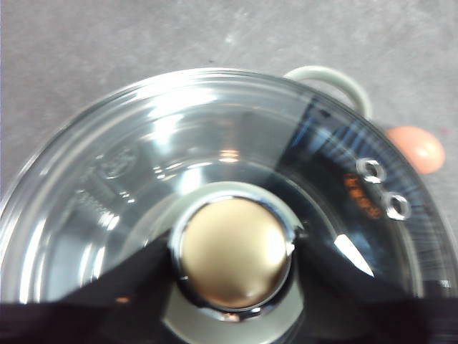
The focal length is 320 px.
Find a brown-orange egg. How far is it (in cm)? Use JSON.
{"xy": [417, 143], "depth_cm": 31.9}
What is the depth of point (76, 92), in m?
0.355
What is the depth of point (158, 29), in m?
0.393
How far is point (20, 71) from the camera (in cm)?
36.3
